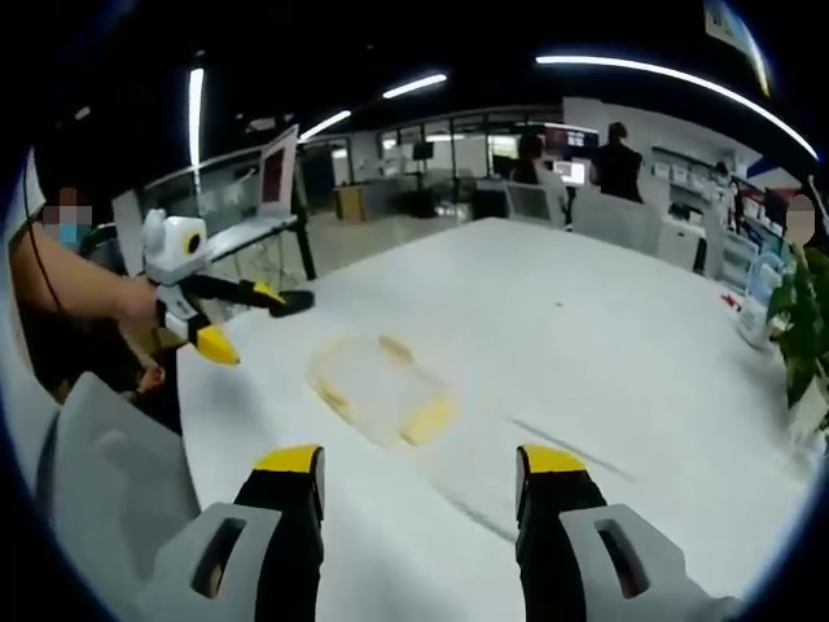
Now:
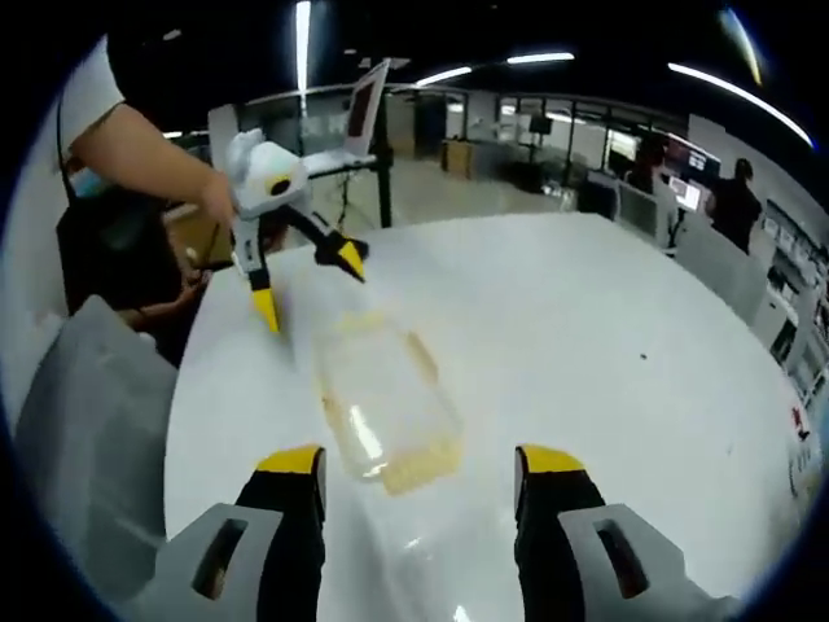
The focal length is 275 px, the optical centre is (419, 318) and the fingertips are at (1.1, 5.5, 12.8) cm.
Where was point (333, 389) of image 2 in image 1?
[333, 394]
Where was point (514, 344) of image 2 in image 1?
[460, 325]
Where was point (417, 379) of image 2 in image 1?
[398, 366]
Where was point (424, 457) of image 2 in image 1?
[427, 416]
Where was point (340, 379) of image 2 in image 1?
[336, 383]
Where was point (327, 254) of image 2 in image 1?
[280, 309]
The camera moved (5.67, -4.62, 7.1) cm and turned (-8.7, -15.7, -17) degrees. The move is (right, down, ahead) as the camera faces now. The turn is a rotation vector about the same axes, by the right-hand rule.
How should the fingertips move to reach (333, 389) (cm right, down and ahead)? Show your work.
Match in image 1: (333, 394)
Lens distortion: small
Corrected for the turn = (333, 394) rotated by (8.7, 15.7, 17) degrees = (400, 333)
Disparity in x = 400 - 333 = 67 px
Pixels from centre = 400 - 419 = -19 px
Depth = (focal length * move right - pixels from centre * move ahead) / disparity = (275 * 5.67 - (-19) * 7.1) / 67 = (1559.25 - (-134.9)) / 67 = 1694.15 / 67 = 25.3 cm
Right of the camera ~ -8.4 cm
Down from the camera ~ 6.9 cm
Offset = (right, down, depth) - fingertips = (-8.4, 6.9, 25.3) - (1.1, 5.5, 12.8) = (-9.5, 1.4, 12.5) cm
Between the fingers? no
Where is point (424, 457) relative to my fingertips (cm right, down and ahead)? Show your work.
Match in image 1: (427, 416)
Lens distortion: too large to triangulate
Depth ~ 20.5 cm
Right of the camera ~ 0.4 cm
Down from the camera ~ 11.4 cm
Offset = (right, down, depth) - fingertips = (0.4, 11.4, 20.5) - (1.1, 5.5, 12.8) = (-0.7, 5.9, 7.7) cm
Between the fingers? no
